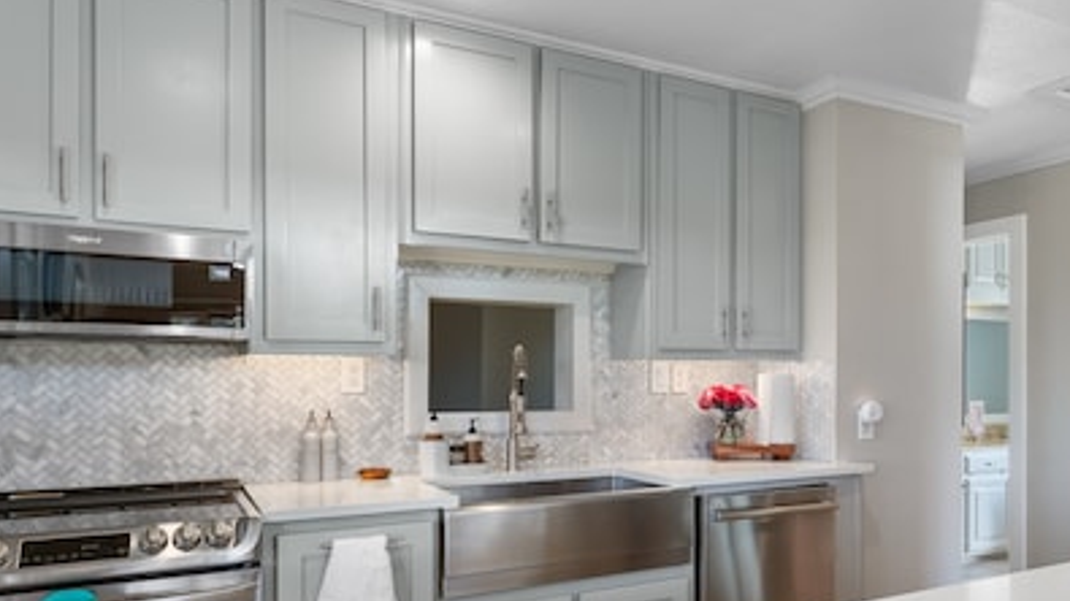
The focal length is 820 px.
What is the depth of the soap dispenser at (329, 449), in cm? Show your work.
Endpoints: (330, 410), (330, 481)
Real span ≈ 23.0 cm
Span in pixels = 481 − 410 = 71 px
Distance = focal length × real span ÷ span in pixels = 820 × 23.0 ÷ 71 = 265.6 cm
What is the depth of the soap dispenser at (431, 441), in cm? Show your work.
Endpoints: (433, 413), (433, 478)
Real span ≈ 21.8 cm
Span in pixels = 478 − 413 = 65 px
Distance = focal length × real span ÷ span in pixels = 820 × 21.8 ÷ 65 = 275.0 cm
